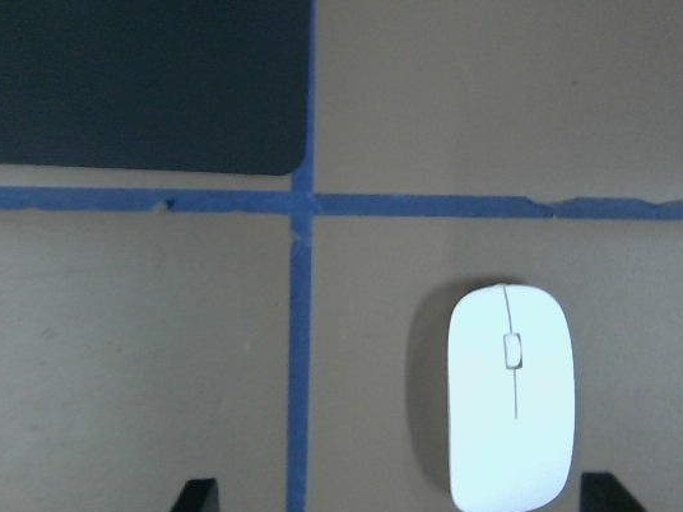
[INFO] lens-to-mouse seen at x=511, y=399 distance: 259 mm
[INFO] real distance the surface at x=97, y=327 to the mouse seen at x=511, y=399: 188 mm
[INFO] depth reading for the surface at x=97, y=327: 268 mm
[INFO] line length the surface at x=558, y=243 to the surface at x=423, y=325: 73 mm
